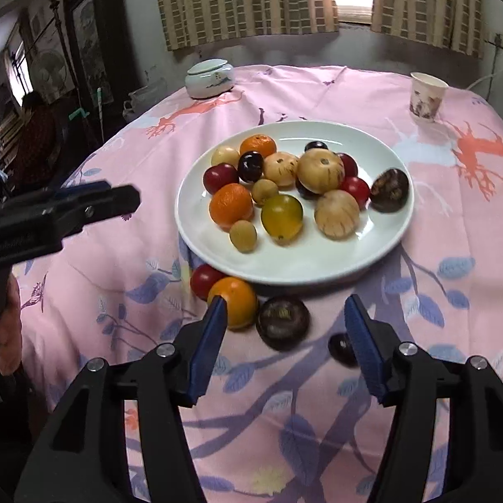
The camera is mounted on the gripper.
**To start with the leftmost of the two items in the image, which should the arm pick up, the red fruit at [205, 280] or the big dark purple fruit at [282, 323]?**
The red fruit.

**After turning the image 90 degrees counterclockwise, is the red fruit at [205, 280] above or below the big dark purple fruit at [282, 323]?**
Below.

